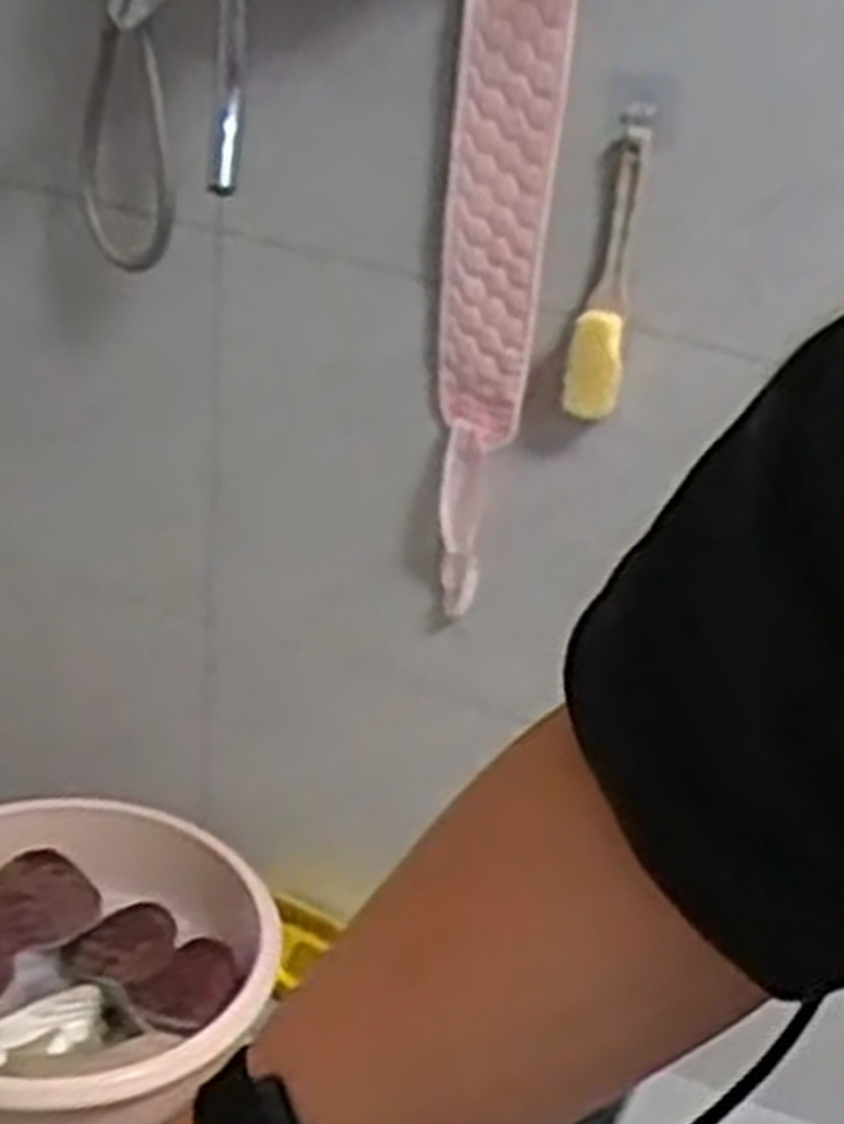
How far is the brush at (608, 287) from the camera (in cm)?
114.8
